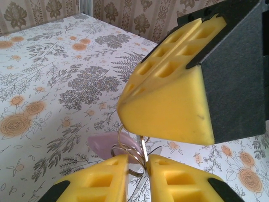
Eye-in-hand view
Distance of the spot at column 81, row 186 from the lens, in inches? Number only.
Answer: 2.4
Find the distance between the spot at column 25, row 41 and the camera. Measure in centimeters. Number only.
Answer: 44.4
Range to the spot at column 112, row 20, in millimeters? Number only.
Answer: 687
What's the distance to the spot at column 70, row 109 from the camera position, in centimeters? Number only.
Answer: 30.9
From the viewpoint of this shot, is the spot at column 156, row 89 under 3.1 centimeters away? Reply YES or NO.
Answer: NO
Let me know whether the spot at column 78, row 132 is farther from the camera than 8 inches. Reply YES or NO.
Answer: YES
